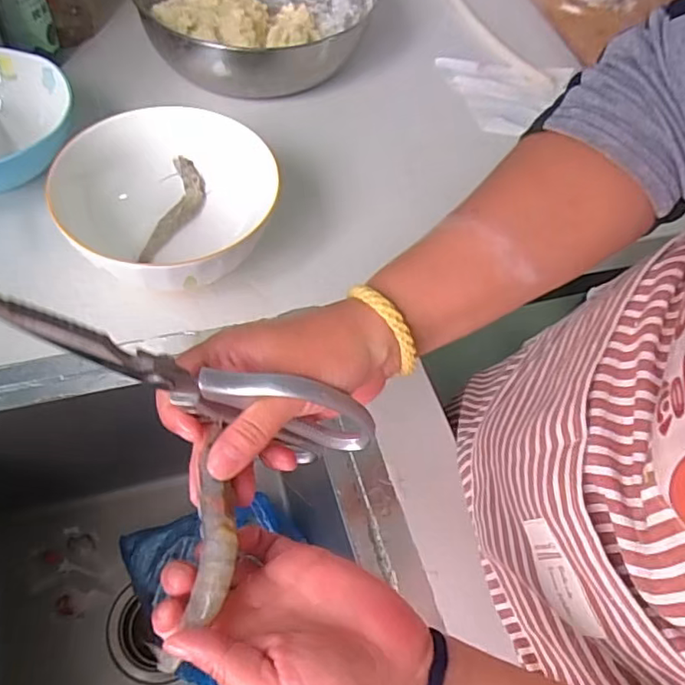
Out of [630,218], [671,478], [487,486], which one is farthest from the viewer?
[487,486]

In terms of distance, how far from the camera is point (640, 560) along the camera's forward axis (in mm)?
259

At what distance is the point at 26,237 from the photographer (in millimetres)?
560

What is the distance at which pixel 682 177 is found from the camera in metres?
0.328

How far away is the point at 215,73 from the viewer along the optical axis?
0.695 m

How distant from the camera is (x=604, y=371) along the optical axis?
307mm

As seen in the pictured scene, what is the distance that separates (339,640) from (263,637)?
0.115 feet

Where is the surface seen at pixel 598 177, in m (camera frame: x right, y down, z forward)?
(0.128, -0.082, 0.316)

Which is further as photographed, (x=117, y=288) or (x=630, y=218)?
(x=117, y=288)

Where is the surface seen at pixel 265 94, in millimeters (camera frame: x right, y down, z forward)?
(-98, -301, 722)

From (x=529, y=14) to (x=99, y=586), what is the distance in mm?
979

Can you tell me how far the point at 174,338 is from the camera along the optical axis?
522mm

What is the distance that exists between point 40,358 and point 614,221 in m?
0.454

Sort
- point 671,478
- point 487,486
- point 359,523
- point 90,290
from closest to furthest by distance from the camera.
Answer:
1. point 671,478
2. point 487,486
3. point 359,523
4. point 90,290

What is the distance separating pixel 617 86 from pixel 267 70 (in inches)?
17.98

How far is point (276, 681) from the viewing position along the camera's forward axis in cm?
23.0

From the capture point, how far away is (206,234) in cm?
58.6

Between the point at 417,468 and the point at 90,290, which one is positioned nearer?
the point at 417,468

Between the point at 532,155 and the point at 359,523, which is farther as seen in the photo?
the point at 359,523

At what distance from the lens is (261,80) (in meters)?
0.691

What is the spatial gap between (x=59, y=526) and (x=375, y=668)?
497mm

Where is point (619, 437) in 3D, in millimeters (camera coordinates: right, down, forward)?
(130, 46, 287)

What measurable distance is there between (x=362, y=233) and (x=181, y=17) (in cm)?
35.7
